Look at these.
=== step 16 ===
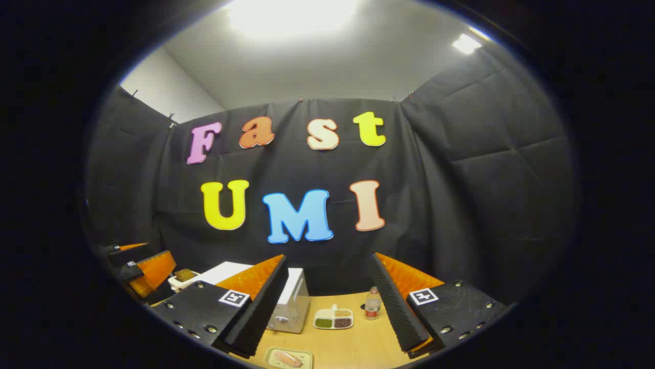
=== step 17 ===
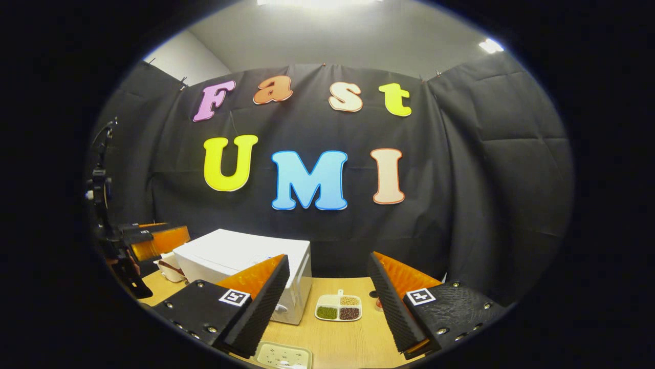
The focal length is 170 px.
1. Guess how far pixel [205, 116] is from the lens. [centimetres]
68.8 cm
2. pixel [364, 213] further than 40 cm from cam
yes
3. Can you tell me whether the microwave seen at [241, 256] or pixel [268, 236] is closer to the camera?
the microwave seen at [241, 256]
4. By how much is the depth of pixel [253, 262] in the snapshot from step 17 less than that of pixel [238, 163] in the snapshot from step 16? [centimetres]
48.2 cm
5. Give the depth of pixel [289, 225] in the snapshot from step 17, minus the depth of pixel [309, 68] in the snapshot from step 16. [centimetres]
-85.0 cm
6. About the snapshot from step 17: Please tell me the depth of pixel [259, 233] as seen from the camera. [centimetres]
72.6 cm
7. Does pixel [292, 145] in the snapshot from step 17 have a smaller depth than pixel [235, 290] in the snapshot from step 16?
no
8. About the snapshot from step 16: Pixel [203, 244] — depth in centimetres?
73.6 cm
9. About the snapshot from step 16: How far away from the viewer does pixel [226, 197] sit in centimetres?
80.8 cm
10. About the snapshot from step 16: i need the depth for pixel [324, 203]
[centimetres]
84.3 cm
